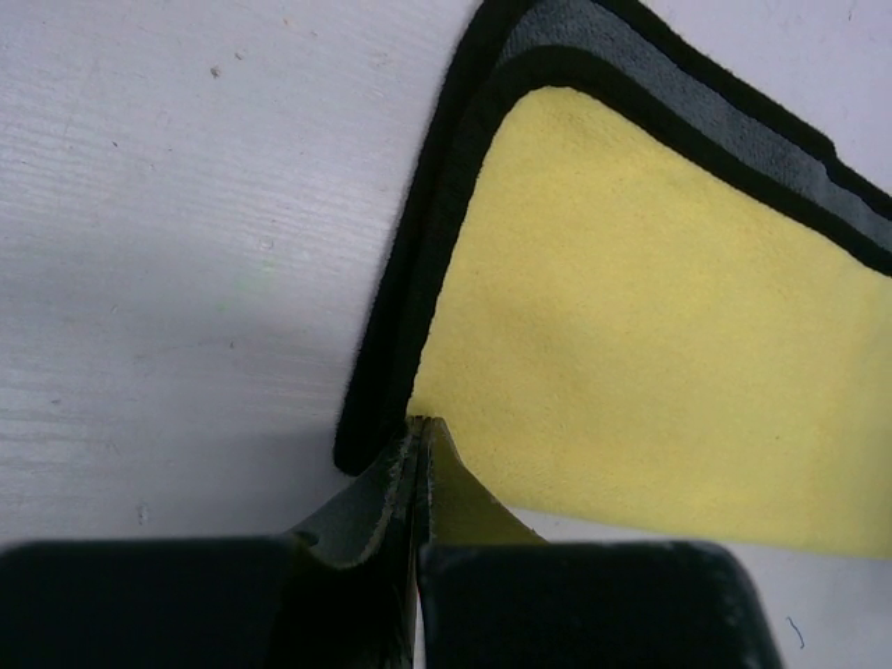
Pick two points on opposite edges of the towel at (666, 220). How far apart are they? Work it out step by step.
Actual size ≈ 15.9 cm
Edges: (609, 521), (698, 55)
Size in pixels = √((698 − 609)² + (521 − 55)²) = 474 px
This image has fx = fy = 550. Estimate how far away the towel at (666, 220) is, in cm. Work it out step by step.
Distance from the camera = focal length × actual size / size in pixels = 550 × 15.9 / 474 = 18.4 cm
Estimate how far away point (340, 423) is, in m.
0.142
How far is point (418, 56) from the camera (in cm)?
14.1
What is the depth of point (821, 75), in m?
0.209
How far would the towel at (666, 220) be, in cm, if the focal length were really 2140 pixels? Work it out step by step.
Distance from the camera = focal length × actual size / size in pixels = 2140 × 15.9 / 474 = 71.8 cm
